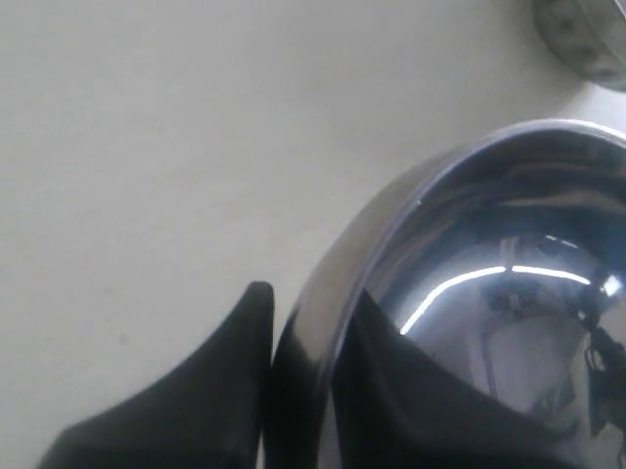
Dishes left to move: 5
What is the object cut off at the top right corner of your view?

A shiny metal container

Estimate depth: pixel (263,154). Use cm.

The depth is 22.0 cm.

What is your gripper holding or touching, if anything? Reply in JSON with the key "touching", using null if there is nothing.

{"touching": "rim of a metal bowl"}

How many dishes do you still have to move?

5 dishes

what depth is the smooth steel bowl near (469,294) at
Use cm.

Roughly 15.5 cm from the viewpoint.

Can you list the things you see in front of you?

I see a large shiny metal bowl, part of another metal container, a pale surface and dark gripper fingers.

